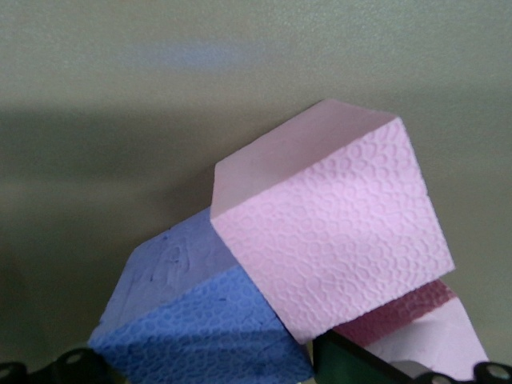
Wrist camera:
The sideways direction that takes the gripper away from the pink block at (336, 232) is left.
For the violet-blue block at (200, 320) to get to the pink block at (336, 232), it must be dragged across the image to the right.
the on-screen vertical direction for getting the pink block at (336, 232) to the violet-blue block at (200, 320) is down
